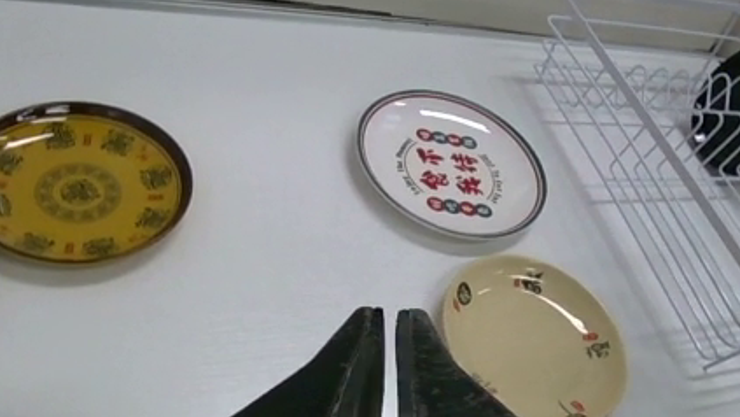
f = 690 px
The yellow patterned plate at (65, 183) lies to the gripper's left.
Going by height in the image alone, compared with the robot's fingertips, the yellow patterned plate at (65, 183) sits higher.
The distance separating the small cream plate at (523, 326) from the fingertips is 38.8 cm.
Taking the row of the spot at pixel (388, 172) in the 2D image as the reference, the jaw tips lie below it.
